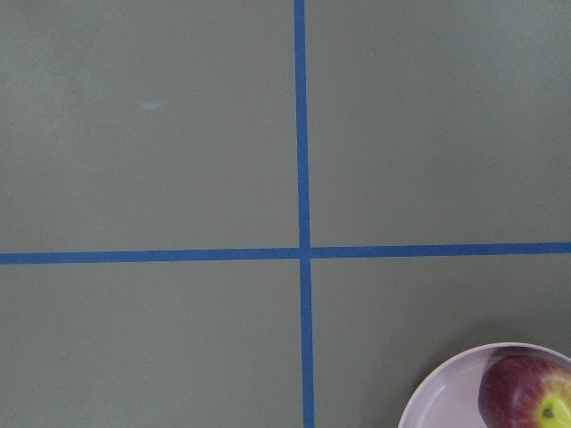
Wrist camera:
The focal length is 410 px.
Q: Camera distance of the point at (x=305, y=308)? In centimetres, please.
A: 38.1
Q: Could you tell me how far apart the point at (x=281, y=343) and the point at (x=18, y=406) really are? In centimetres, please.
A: 25.1
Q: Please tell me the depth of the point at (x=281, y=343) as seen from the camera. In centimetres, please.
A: 37.9
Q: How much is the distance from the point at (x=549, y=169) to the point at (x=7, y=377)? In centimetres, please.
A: 54.0
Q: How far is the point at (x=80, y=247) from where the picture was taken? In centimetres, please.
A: 39.0
